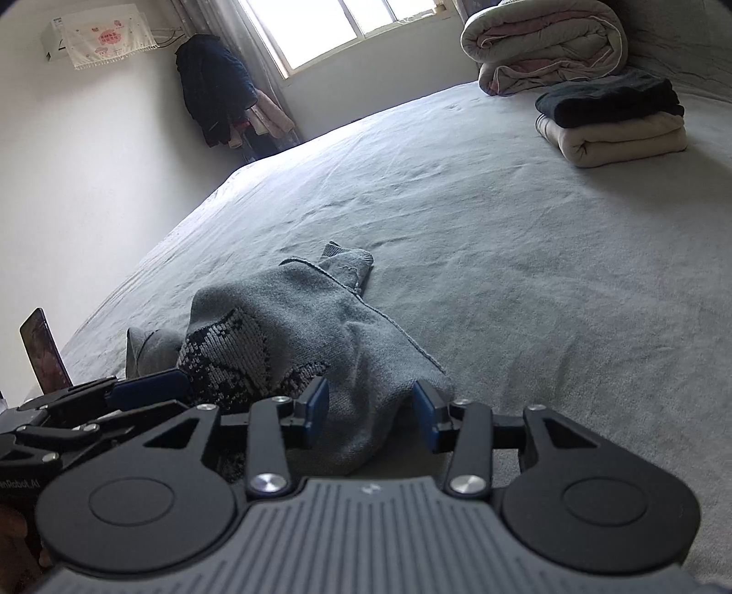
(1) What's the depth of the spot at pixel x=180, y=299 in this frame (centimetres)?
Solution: That's 56.1 centimetres.
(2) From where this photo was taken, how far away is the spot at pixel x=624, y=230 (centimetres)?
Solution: Roughly 22.0 centimetres from the viewpoint.
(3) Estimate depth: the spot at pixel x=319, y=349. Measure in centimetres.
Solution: The spot at pixel x=319, y=349 sits about 18.1 centimetres away.
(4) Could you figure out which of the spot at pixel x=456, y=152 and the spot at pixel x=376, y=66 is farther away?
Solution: The farther one is the spot at pixel x=376, y=66.
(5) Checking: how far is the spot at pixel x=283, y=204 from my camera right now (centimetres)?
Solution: The camera is 72.0 centimetres from the spot at pixel x=283, y=204.
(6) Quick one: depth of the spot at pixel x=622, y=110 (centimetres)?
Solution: Depth: 25.3 centimetres.
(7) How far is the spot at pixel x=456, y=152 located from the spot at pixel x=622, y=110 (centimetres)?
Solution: 29.5 centimetres
